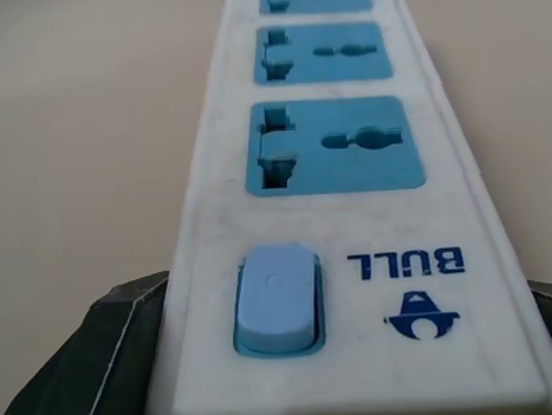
Of the pair the surface at <530, 399> and the surface at <364, 34>, the one farther out is the surface at <364, 34>.
The surface at <391, 224> has a depth from the camera of 8.9 centimeters.
The surface at <114, 382> and the surface at <193, 257> differ in depth, and the closer of them is the surface at <114, 382>.
Measured from the camera, the surface at <280, 242> is 8.7 centimeters away.
The depth of the surface at <387, 260> is 8.3 centimeters.
A straight line from the surface at <387, 260> to the surface at <114, 382> would be 4.3 centimeters long.
